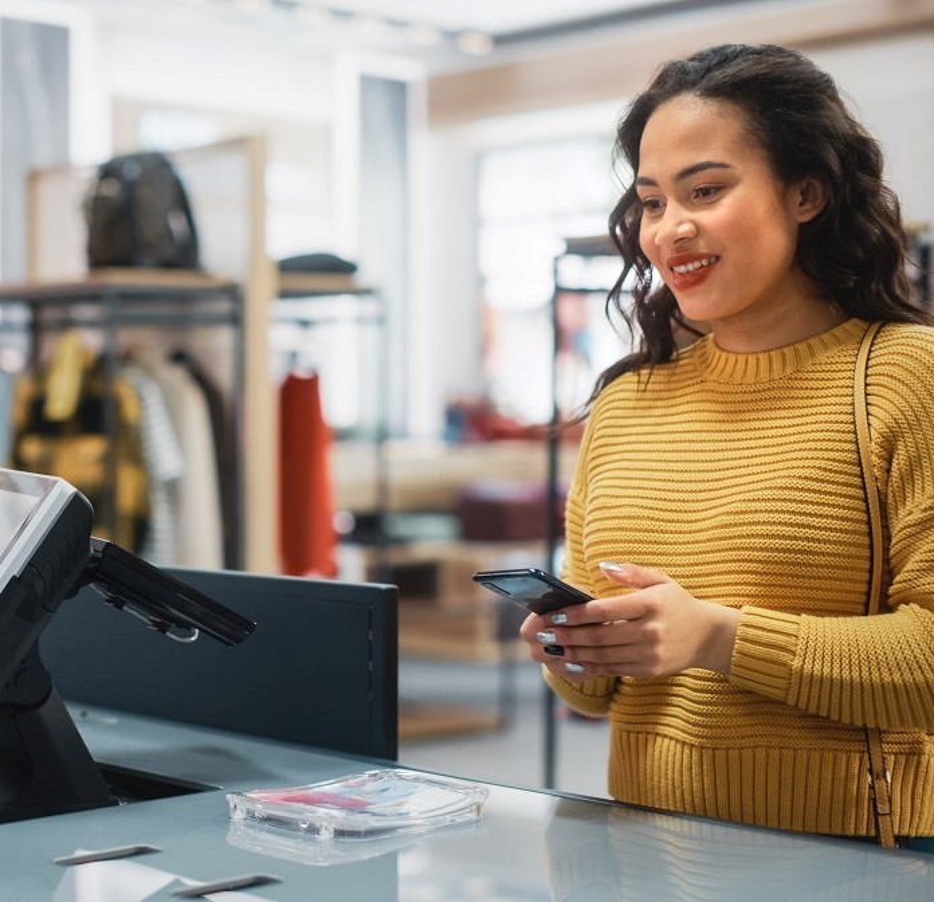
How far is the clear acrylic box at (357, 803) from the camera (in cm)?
141.2
